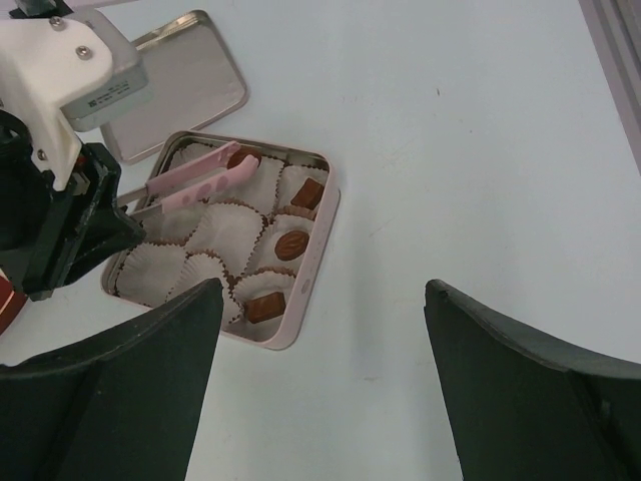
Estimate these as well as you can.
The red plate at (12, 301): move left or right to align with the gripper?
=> right
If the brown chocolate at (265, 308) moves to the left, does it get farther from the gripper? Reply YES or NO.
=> YES
